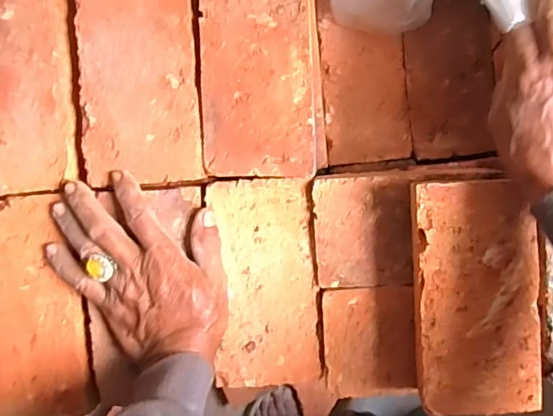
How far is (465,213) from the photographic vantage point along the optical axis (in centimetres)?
40.3

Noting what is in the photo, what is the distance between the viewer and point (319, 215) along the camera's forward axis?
467mm

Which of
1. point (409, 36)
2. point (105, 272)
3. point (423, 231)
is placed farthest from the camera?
point (409, 36)

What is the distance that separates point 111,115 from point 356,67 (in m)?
0.24

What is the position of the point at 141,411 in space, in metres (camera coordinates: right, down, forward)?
(-0.087, 0.136, 0.392)

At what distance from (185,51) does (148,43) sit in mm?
31

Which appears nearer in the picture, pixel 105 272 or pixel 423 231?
pixel 423 231

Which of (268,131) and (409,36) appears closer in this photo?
(268,131)

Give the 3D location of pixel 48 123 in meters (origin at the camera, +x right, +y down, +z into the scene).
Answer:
(-0.189, -0.074, 0.482)

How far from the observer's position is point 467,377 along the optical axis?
16.38 inches

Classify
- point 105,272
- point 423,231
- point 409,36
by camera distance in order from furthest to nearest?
point 409,36, point 105,272, point 423,231

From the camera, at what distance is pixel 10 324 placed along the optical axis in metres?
0.50

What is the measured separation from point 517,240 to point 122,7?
391mm

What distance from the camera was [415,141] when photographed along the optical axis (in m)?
0.55

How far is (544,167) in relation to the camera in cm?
34.1

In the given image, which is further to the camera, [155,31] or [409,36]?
[409,36]

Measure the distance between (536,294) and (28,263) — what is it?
0.43m

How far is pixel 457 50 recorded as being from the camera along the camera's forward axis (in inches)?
20.82

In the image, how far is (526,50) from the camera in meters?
0.35

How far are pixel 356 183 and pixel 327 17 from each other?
19.6cm

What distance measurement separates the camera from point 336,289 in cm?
47.2

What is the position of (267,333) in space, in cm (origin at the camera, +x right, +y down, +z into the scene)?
(-0.5, 11.1, 48.8)

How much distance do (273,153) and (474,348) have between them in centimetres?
23.7
